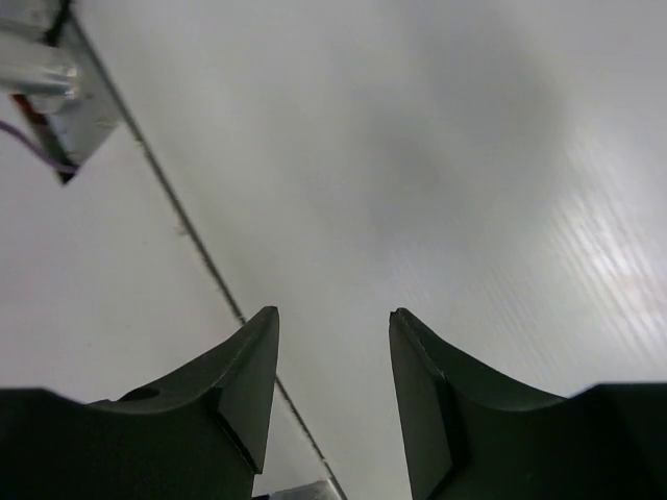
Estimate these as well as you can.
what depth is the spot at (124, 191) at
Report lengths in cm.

42

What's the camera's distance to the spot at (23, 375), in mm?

593

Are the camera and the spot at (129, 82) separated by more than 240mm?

Yes.

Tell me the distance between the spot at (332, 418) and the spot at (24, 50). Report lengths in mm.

445

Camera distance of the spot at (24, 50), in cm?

37

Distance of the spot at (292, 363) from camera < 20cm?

No.

